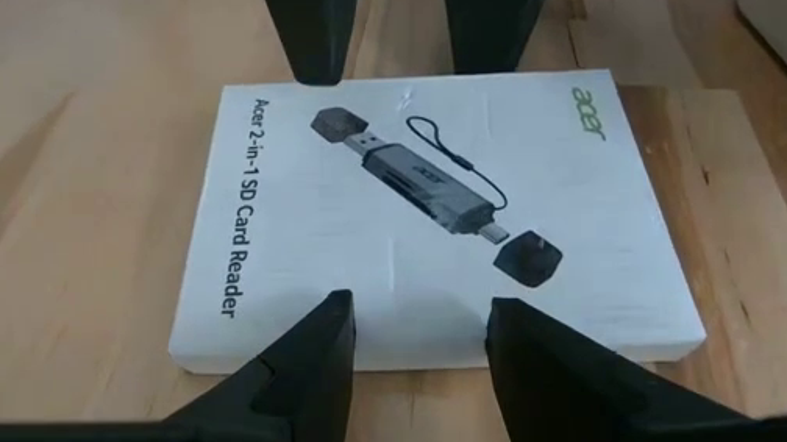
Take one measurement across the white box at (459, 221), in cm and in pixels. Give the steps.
Real span: about 11.2 cm
Edges: (194, 232), (661, 214)
Span in pixels = sqrt((661 - 194)^2 + (232 - 214)^2) = 467 px
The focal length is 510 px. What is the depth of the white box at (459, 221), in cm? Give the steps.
Distance = focal length * real span / span in pixels = 510 * 11.2 / 467 = 12.2 cm
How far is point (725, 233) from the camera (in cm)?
12.0
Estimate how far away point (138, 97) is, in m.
0.152
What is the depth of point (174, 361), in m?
0.111
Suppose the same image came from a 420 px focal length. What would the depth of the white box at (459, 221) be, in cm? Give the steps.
Distance = focal length * real span / span in pixels = 420 * 11.2 / 467 = 10.1 cm
